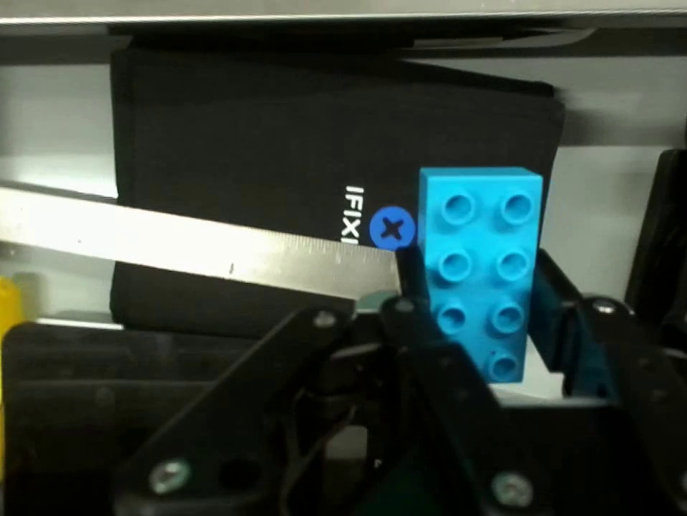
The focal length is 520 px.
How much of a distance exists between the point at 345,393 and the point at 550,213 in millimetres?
211

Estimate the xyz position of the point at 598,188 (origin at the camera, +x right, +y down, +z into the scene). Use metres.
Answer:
(0.142, -0.038, 0.283)

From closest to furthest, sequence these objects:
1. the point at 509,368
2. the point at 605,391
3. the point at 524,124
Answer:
the point at 605,391 < the point at 509,368 < the point at 524,124

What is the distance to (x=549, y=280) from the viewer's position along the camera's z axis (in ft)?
0.480

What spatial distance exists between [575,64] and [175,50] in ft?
0.682

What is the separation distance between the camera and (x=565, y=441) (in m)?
0.084

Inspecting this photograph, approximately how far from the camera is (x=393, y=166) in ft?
0.866

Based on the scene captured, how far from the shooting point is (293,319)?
0.119 metres

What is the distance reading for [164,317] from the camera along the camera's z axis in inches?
11.26

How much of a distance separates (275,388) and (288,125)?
193mm

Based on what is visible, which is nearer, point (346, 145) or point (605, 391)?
point (605, 391)

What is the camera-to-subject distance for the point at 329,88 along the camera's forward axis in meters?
0.262

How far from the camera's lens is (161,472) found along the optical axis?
78 mm

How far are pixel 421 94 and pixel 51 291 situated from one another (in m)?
0.235

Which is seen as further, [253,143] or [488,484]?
[253,143]

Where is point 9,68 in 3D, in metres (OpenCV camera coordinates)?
(-0.178, -0.101, 0.295)

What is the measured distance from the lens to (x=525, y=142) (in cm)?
25.9

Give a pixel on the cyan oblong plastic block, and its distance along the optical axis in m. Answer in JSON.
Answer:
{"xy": [484, 276], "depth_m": 0.156}
